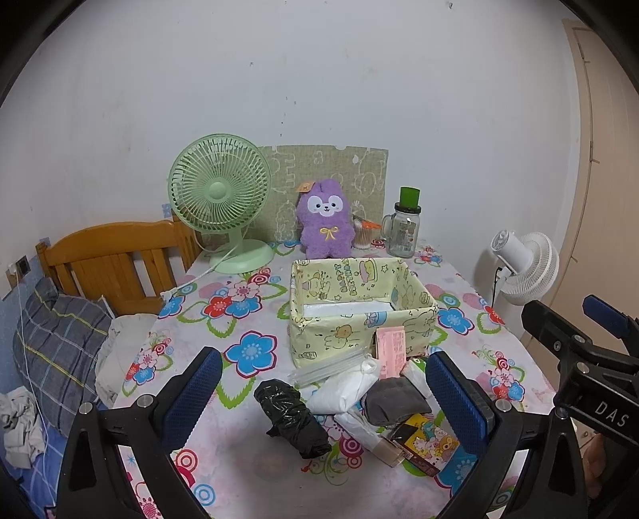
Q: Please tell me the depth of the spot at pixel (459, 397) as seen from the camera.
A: Approximately 7.1 centimeters.
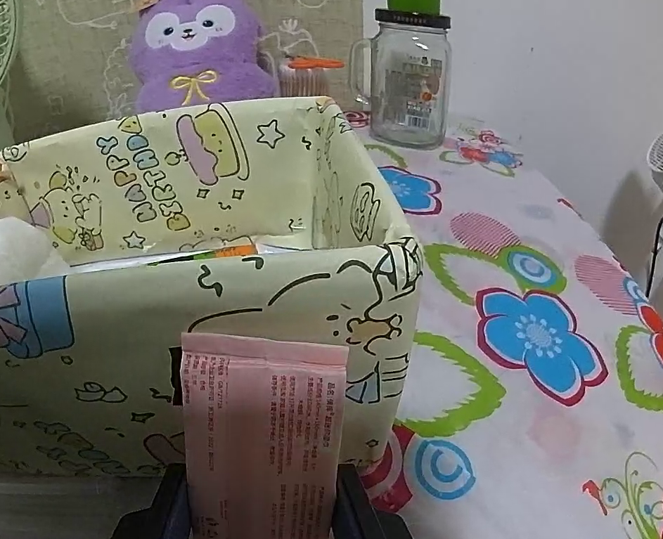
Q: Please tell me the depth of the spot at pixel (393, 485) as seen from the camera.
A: Approximately 14.7 centimeters.
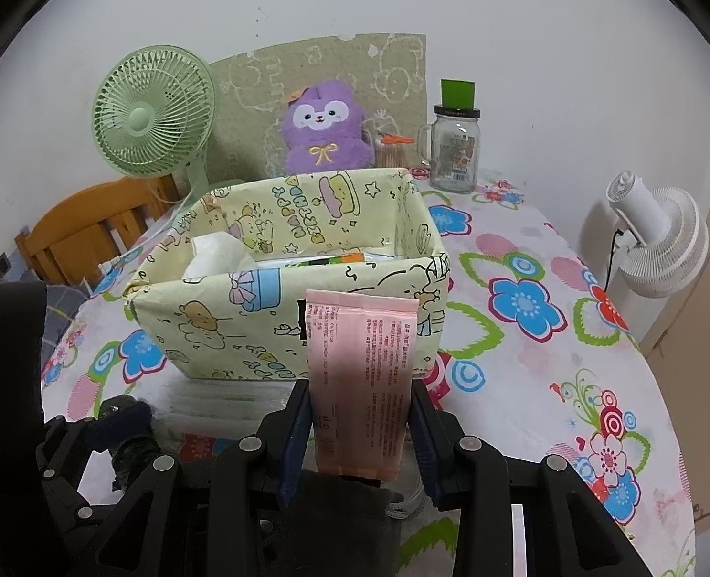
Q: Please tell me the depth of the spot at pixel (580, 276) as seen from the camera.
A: Approximately 26.6 centimeters.
